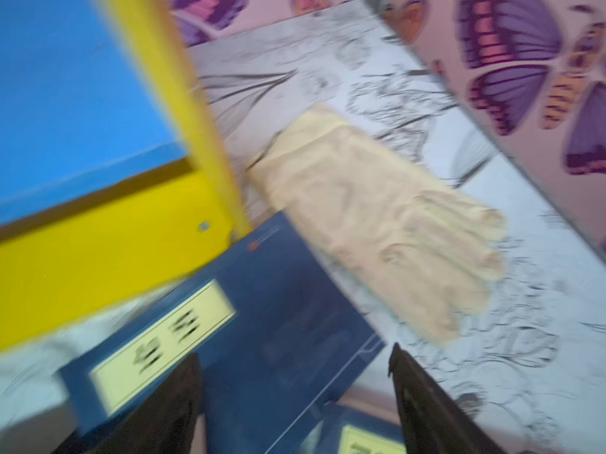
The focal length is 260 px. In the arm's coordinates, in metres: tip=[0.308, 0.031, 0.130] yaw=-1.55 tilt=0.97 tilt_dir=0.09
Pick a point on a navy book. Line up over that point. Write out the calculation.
Navy book: at (273, 294)
Going straight down, the gripper lands at: (306, 367)
Gap right in the image ~ -0.025 m
Gap up in the image ~ 0.049 m
Image right, in the arm's axes = (cos(yaw), sin(yaw)) = (cos(-1.55), sin(-1.55)) = (0.021, -1.000)
Image up, in the arm's axes = (-sin(yaw), cos(yaw)) = (1.000, 0.021)
Move = gap right * image right + gap up * image up = -0.025 * (0.021, -1.000) + 0.049 * (1.000, 0.021) = (0.048, 0.026) m
Target = tip + move = (0.308, 0.031) + (0.048, 0.026) = (0.356, 0.057) m
Length of the move = sqrt(0.048**2 + 0.026**2) = 0.055 m
Lined up before moving (within 0.02 m)? 0.055 >= 0.02, so no
